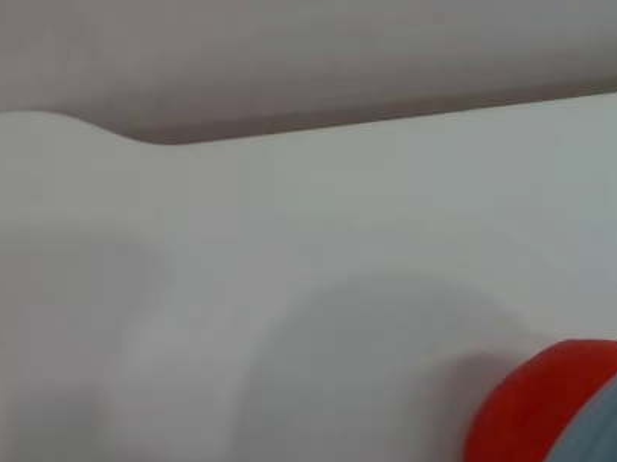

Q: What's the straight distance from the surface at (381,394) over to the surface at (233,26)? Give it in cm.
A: 15.3
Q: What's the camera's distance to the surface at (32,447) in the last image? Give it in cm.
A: 30.6
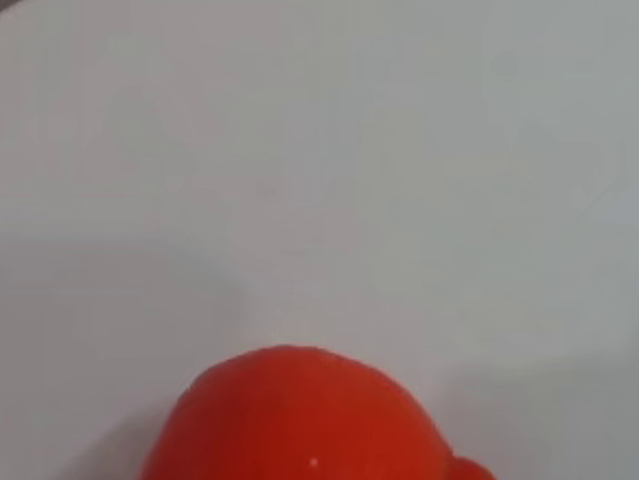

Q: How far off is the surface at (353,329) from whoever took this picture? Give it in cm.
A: 33.3
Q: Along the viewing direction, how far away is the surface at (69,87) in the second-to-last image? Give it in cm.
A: 36.5
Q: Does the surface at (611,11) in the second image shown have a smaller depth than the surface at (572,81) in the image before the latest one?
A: yep
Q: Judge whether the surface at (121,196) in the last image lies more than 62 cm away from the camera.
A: nope
